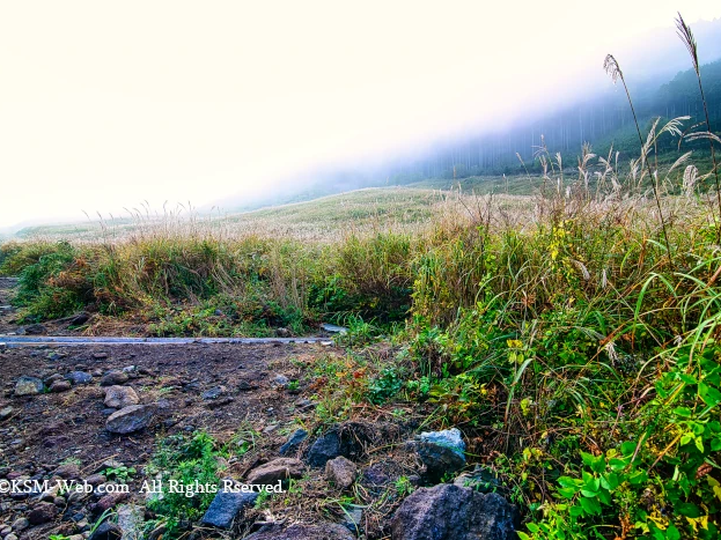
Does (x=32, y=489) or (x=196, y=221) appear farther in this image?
(x=196, y=221)

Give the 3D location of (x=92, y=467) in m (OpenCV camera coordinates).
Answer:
(-1.45, 1.07, 2.22)

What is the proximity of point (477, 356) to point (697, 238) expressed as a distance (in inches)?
52.6

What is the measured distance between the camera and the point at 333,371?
3.16 metres

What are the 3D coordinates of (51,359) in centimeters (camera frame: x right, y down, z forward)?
(-288, 83, 384)

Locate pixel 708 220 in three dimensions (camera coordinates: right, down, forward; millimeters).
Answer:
(1851, -264, 2178)

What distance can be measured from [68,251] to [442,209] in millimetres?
7352

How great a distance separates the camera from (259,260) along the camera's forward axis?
7113 mm

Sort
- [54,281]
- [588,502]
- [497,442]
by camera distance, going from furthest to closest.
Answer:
[54,281]
[497,442]
[588,502]

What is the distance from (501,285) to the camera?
2.80 m

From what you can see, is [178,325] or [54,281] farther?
[54,281]

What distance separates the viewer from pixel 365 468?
2.01 metres

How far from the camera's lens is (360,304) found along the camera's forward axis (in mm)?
5594

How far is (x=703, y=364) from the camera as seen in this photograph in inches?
52.3

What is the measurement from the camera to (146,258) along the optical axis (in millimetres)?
6780

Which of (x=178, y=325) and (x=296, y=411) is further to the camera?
(x=178, y=325)

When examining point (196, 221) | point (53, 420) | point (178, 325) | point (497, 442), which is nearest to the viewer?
point (497, 442)

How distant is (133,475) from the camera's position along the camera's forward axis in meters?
2.17

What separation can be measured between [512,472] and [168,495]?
5.17 ft

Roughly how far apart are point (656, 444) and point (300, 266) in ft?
17.8

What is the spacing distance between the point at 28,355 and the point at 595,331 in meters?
4.78

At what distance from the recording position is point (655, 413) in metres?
1.39

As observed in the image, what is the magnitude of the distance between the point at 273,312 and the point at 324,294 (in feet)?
2.60
